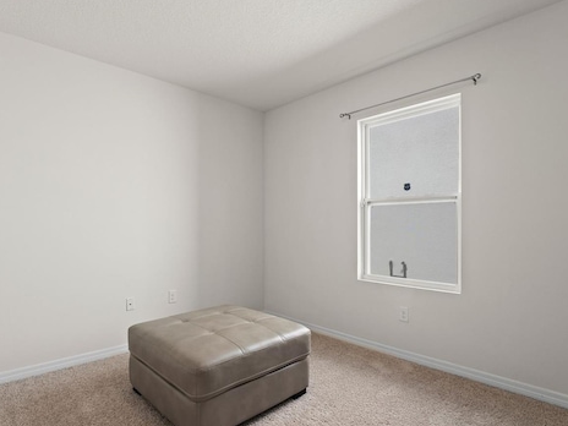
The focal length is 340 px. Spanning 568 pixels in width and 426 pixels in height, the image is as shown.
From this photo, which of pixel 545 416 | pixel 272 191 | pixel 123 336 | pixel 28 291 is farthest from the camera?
pixel 272 191

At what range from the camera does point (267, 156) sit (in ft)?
13.5

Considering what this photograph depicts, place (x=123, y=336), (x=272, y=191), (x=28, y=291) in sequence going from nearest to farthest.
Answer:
1. (x=28, y=291)
2. (x=123, y=336)
3. (x=272, y=191)

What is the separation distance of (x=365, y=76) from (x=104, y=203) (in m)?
2.56

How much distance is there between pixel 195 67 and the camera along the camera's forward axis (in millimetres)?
3015

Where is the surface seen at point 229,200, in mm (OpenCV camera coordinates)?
(-619, -141, 3805)

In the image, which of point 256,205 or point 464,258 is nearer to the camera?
point 464,258

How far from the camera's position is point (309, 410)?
6.63ft

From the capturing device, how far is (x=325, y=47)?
273 centimetres

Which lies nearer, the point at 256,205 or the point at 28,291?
the point at 28,291

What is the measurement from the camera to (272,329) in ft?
6.96

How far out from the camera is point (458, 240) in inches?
105

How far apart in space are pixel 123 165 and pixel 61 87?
2.42 ft

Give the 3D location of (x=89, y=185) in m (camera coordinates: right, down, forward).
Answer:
(-1.61, -0.23, 2.74)

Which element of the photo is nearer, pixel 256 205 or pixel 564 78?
pixel 564 78

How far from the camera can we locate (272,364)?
1952 millimetres

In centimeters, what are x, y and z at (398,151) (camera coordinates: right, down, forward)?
(99, -54, 310)

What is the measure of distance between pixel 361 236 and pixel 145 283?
2054 millimetres

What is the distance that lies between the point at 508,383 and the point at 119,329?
117 inches

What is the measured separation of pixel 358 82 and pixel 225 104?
1.44 meters

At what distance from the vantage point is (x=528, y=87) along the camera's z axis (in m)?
2.36

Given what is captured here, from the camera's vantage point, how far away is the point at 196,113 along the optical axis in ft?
11.6

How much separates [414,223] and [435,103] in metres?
0.97
